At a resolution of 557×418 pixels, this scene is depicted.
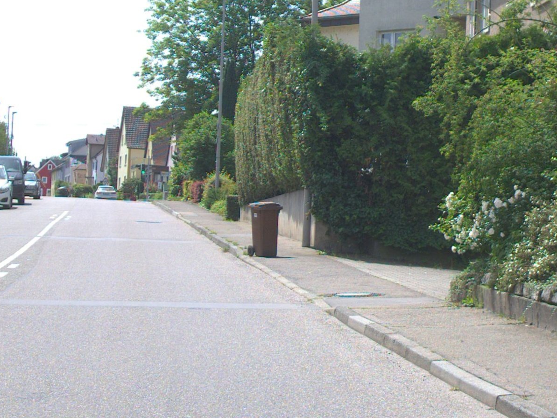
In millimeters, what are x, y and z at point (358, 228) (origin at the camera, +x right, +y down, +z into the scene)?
(1471, 364, 29552)

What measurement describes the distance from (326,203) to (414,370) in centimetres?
1732

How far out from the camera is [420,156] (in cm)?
2964

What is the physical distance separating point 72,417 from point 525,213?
832 cm

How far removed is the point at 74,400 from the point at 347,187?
19.1 meters

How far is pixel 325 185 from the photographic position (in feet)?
98.2

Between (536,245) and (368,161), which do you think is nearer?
(536,245)

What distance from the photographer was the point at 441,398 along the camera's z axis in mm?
11220

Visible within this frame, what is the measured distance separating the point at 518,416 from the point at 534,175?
24.0 ft

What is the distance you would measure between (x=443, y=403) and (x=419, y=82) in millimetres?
19018

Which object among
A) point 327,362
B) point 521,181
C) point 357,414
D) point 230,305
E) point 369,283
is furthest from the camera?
point 369,283

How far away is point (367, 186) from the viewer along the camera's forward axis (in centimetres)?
2984

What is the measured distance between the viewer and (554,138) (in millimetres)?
17248

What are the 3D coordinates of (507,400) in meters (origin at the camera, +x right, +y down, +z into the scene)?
(1.50, 1.24, 10.49)

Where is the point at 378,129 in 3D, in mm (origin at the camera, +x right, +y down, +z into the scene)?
(1859, -1476, 29755)

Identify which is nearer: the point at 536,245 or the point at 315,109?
the point at 536,245

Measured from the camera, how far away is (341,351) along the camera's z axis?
1423 centimetres

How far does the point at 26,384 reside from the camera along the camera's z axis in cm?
1159

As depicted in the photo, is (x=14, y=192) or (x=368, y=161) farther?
(x=14, y=192)

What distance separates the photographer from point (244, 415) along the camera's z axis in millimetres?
10276

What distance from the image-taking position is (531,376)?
38.2ft

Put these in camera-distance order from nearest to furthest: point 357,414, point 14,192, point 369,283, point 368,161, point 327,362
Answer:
1. point 357,414
2. point 327,362
3. point 369,283
4. point 368,161
5. point 14,192

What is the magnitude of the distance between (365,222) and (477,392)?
60.8 feet
